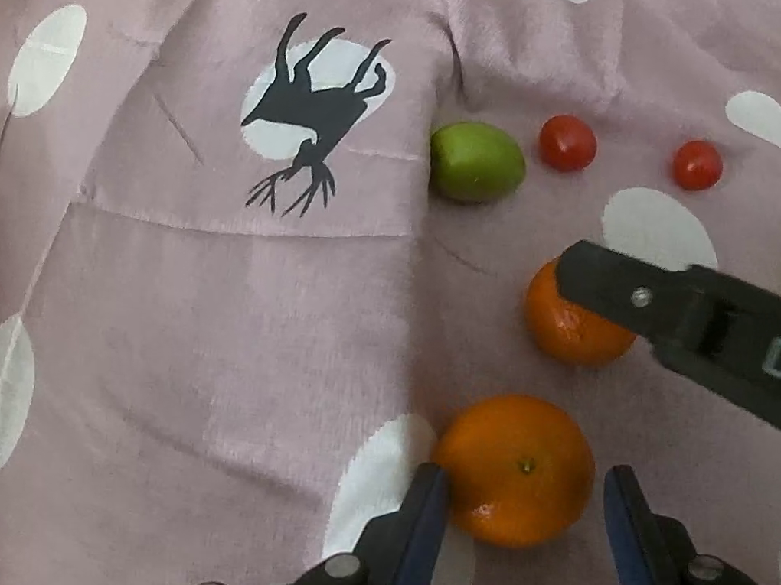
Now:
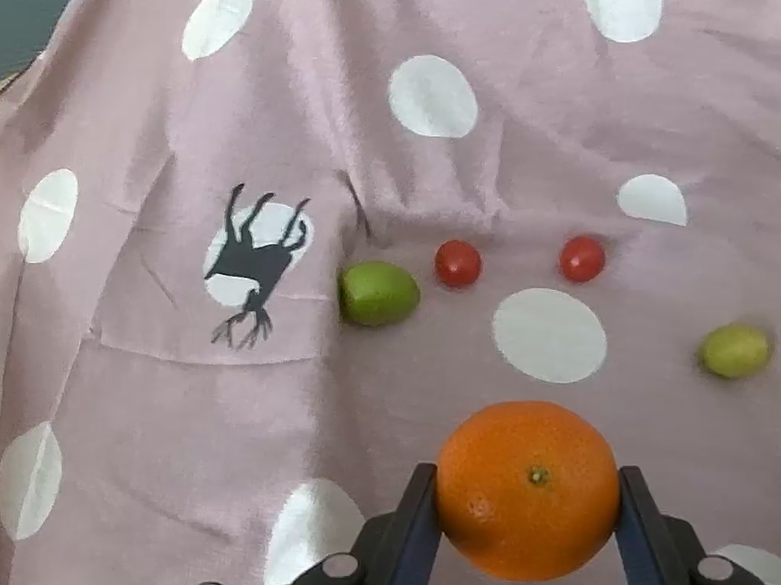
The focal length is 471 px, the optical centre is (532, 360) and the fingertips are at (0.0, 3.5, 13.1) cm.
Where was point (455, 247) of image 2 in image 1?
[567, 123]
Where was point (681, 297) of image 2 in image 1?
out of view
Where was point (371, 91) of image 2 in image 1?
out of view
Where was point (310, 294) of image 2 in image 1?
[394, 151]
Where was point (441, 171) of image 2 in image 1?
[558, 34]
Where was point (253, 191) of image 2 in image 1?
[318, 24]
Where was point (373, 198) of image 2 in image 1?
[474, 49]
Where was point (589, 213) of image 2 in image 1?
[709, 116]
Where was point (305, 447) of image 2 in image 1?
[387, 360]
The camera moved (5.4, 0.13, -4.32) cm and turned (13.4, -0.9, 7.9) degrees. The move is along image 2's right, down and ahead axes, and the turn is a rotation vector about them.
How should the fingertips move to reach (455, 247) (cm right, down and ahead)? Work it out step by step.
Same point in image 1: (567, 123)
Lens distortion: significant, but it mostly cancels in the depth
With the camera's turn undone = (567, 123) rotated by (-13.4, 0.9, -7.9) degrees = (548, 245)
Disparity in x = 548 - 455 = 93 px
Pixels from centre = 548 - 532 = 16 px
Depth = (focal length × move right - pixels from centre × move ahead) / disparity = (471 × 5.4 - 16 × (-4.32)) / 93 = (2543.4 - (-69.12)) / 93 = 2612.52 / 93 = 28.1 cm
Right of the camera ≈ -4.7 cm
Down from the camera ≈ -7.0 cm
From the fingertips = (right, down, depth) - fingertips = (-4.7, -7.0, 28.1) - (0.0, 3.5, 13.1) = (-4.7, -10.5, 15.0) cm
Is that point where the fingertips would close? no
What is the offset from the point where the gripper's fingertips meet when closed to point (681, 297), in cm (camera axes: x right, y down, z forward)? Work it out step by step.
Same point in image 1: out of view, so can't triangulate
Depth by eye ≈ 32.4 cm
Right of the camera ≈ 10.7 cm
Down from the camera ≈ -4.6 cm
From the fingertips = (right, down, depth) - fingertips = (10.7, -4.6, 32.4) - (0.0, 3.5, 13.1) = (10.7, -8.1, 19.3) cm
Is that point where the fingertips would close? no
